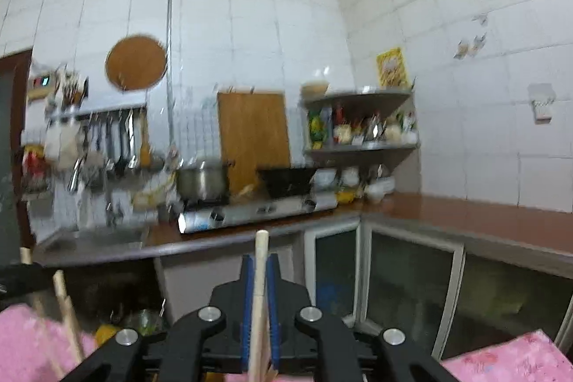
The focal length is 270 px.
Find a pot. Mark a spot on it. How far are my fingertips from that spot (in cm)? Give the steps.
Where the fingertips would meet: at (260, 265), depth: about 12.9 cm
Pot: at (202, 179), depth: about 111.7 cm
Forward = object depth - fingertip depth = 111.7 - 12.9 = 98.8 cm
Right of the fingertips: about -23.4 cm
Down from the fingertips: about -8.7 cm
Straight-line distance = sqrt(forward^2 + right^2 + down^2) = sqrt(98.8^2 + (-23.4)^2 + (-8.7)^2) = 101.9 cm
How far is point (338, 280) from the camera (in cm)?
120.4
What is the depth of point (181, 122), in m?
1.440
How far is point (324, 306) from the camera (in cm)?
119.5
